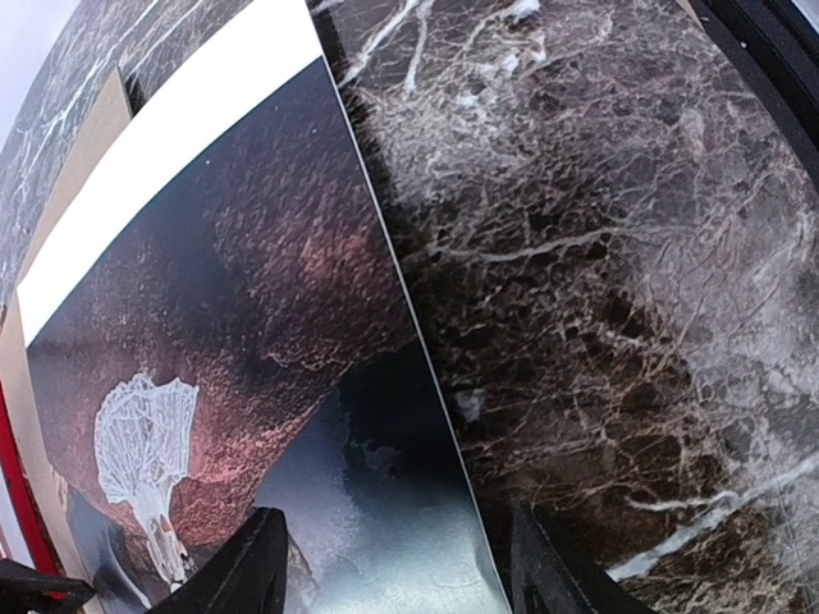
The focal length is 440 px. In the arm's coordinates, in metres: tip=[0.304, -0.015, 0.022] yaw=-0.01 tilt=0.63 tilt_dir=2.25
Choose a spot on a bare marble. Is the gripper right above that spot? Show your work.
Bare marble: pixel (602, 216)
Spot straight below the gripper: (423, 507)
Gap right in the image ≈ 0.043 m
Gap up in the image ≈ 0.072 m
Image right, in the arm's axes = (cos(yaw), sin(yaw)) = (cos(-0.01), sin(-0.01)) = (1.000, -0.010)
Image up, in the arm's axes = (-sin(yaw), cos(yaw)) = (0.010, 1.000)
Move = gap right × image right + gap up × image up = 0.043 × (1.000, -0.010) + 0.072 × (0.010, 1.000) = (0.044, 0.072) m
Target = tip + move = (0.304, -0.015) + (0.044, 0.072) = (0.348, 0.057) m
Length of the move = √(0.044² + 0.072²) = 0.084 m
Lined up (within 0.02 m)? 0.084 ≥ 0.02, so no
